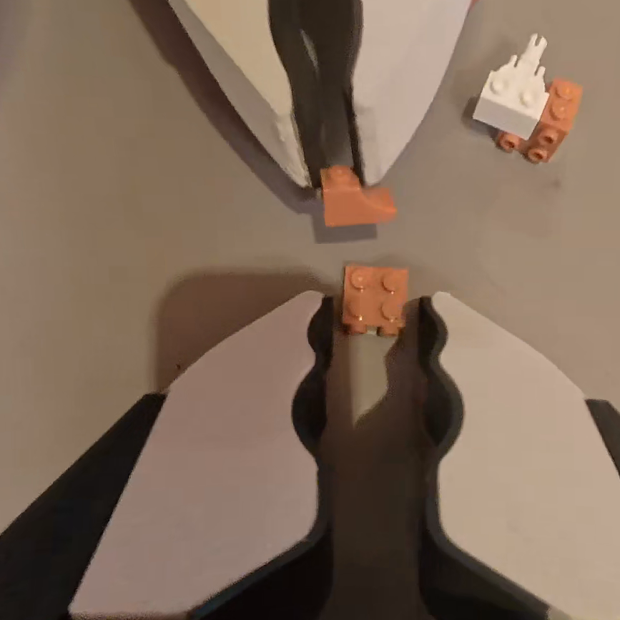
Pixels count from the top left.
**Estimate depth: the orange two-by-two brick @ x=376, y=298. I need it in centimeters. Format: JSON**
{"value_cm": 14.2}

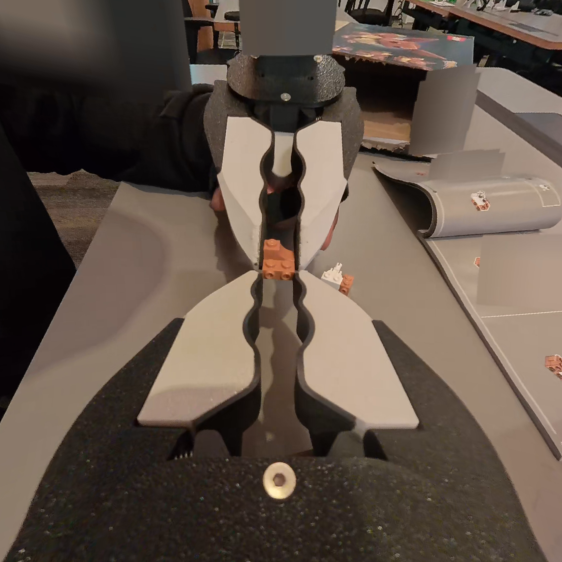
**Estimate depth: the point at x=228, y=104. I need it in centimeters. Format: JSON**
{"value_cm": 16.8}

